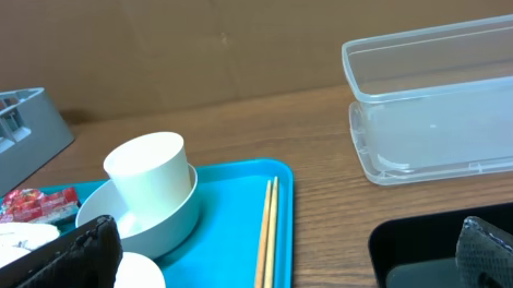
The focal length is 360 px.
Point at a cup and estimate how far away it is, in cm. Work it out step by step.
Location: (145, 165)
Opposite edges: (119, 193), (187, 162)
Size in the image = √((187 − 119)² + (193 − 162)²) = 75 px
True size ≈ 6.8 cm
Distance = focal length × true size ÷ size in the image = 360 × 6.8 ÷ 75 = 32.6 cm
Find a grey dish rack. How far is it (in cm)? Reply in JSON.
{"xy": [4, 132], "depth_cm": 51.8}
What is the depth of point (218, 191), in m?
0.418
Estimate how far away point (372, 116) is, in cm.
34.4
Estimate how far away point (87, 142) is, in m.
0.616
